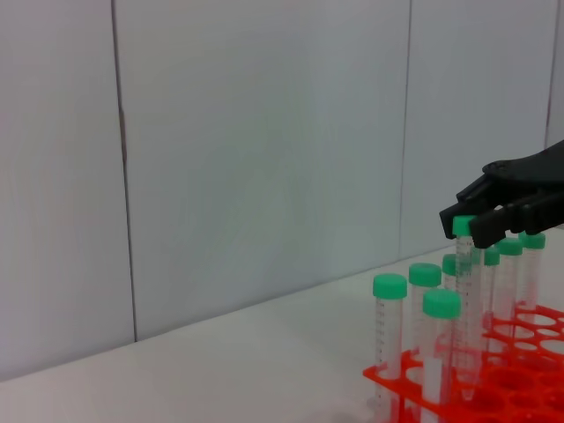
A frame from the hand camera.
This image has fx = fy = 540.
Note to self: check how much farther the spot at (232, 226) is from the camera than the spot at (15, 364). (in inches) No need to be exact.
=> Around 4 in
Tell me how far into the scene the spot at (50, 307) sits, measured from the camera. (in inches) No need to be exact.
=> Around 19 in
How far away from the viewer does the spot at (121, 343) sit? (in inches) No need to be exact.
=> Around 21 in
